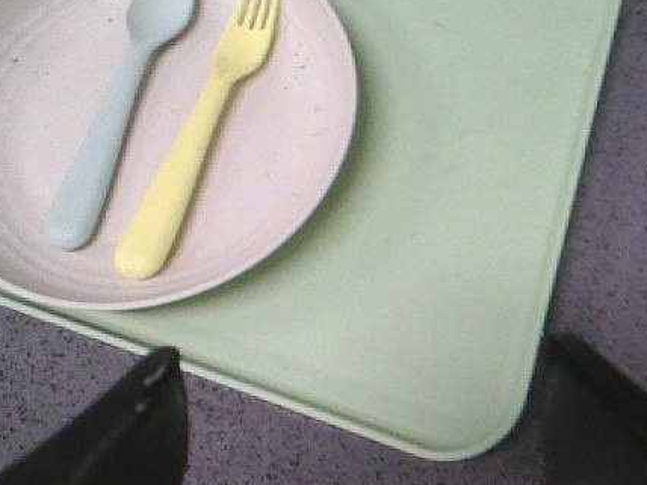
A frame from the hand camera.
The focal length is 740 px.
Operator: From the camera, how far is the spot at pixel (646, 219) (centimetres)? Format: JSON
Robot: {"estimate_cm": 32.8}
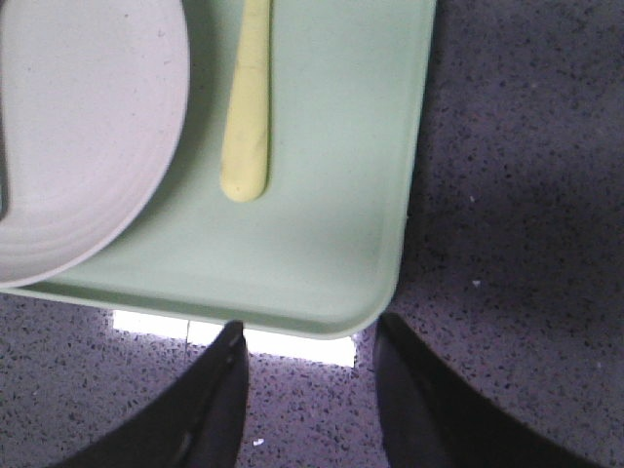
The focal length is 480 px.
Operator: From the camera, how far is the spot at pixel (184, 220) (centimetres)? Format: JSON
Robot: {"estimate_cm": 23.6}
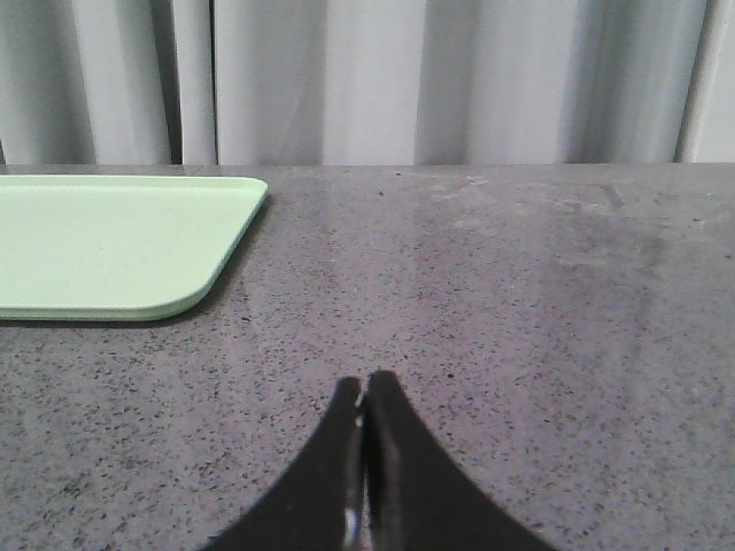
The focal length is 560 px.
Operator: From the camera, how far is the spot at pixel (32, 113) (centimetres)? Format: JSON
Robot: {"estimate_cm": 64.8}
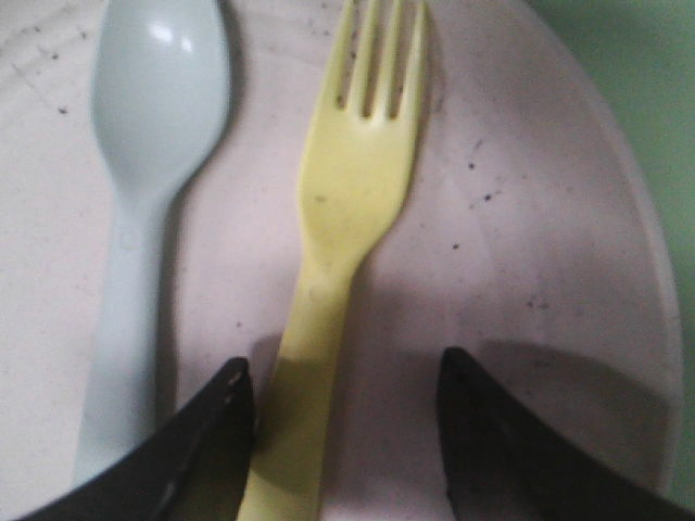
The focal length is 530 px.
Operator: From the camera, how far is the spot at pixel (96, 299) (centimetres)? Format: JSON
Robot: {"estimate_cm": 12.9}
